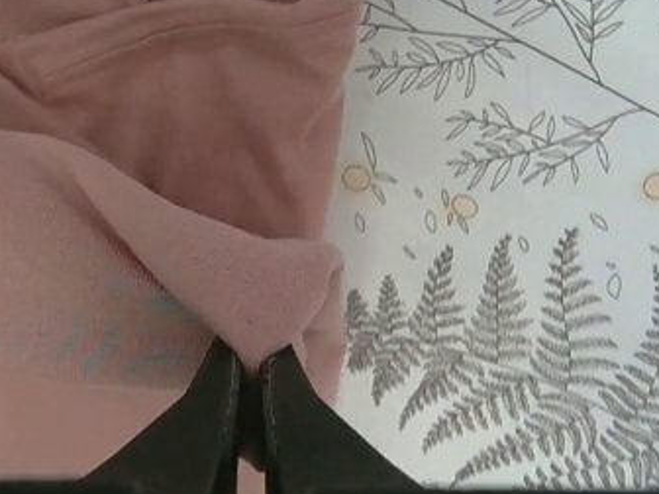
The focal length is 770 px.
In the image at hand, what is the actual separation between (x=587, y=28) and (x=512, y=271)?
0.245 ft

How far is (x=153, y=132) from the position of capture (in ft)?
0.736

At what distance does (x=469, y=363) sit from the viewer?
25.9 cm

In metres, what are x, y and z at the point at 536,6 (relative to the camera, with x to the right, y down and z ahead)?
(0.056, -0.066, 0.216)

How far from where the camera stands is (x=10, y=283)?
0.493ft

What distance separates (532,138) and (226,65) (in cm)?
9.1

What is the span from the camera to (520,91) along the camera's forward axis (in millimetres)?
225

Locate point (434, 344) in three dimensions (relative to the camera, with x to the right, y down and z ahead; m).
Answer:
(0.034, 0.032, 0.256)

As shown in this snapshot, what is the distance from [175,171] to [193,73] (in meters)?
0.030

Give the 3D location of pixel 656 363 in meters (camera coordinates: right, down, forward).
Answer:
(0.104, 0.037, 0.256)

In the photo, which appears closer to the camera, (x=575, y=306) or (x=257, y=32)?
(x=257, y=32)

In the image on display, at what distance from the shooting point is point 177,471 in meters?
0.080

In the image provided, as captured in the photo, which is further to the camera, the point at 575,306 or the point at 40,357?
the point at 575,306

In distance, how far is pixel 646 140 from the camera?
22.9cm

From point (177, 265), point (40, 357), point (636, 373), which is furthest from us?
point (636, 373)

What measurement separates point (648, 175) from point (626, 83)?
2.9cm

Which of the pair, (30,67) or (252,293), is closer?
(252,293)

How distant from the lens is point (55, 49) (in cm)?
21.4

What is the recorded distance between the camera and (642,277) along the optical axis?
0.245 m

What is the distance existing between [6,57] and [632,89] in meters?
0.178

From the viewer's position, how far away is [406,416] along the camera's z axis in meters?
0.267

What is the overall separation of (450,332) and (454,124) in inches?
2.70

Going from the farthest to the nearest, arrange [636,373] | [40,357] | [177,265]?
[636,373], [40,357], [177,265]
